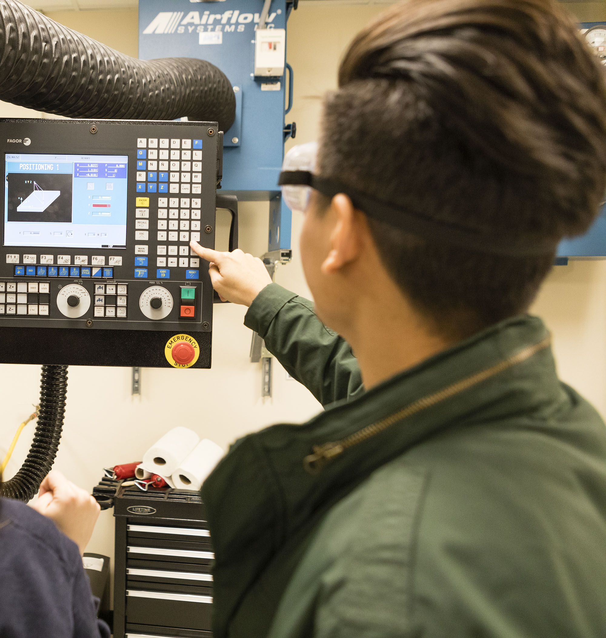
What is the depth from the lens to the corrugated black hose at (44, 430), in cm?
106.0
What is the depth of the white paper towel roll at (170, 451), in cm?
179.2
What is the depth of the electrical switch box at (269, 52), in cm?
153.9
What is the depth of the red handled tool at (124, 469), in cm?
191.0
